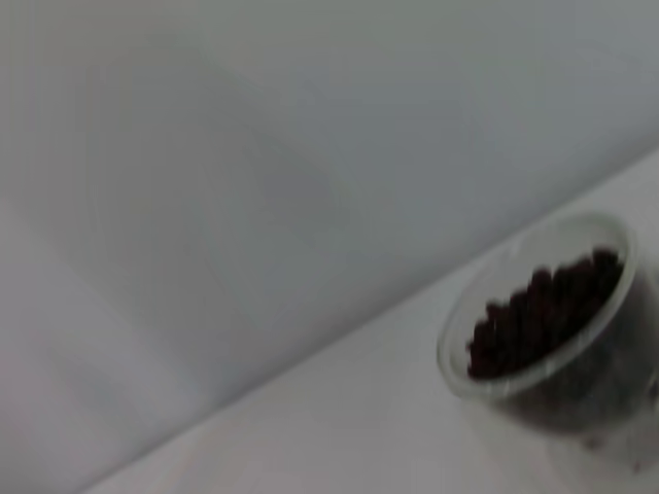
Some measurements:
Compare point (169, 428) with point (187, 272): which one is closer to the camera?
point (187, 272)
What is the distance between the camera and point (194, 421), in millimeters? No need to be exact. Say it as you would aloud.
seven hundred five millimetres
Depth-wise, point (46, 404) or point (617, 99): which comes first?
point (617, 99)
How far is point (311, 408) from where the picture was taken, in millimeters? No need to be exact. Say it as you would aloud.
five hundred seven millimetres
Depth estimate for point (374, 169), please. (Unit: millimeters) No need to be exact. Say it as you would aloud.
four hundred eighty-nine millimetres
